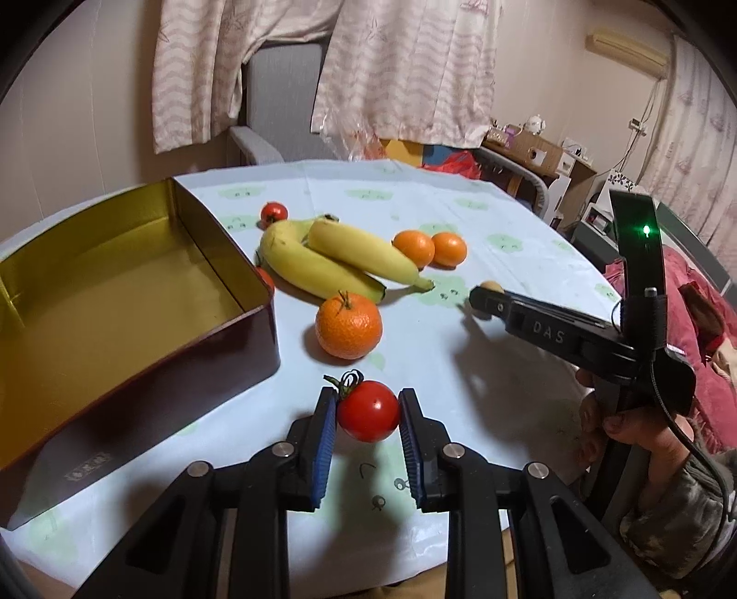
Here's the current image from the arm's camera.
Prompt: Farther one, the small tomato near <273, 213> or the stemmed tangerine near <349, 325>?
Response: The small tomato.

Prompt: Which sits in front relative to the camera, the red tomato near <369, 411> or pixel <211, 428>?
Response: The red tomato near <369, 411>.

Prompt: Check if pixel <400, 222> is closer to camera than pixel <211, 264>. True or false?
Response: False.

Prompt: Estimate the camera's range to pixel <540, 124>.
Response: Roughly 146.5 centimetres.

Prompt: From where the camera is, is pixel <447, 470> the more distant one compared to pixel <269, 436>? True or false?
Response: False.

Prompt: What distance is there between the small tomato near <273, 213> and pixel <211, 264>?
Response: Roughly 8.6 centimetres.

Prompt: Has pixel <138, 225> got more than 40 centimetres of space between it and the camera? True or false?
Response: False.

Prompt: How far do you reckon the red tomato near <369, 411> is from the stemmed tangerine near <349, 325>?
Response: Roughly 5.7 centimetres.

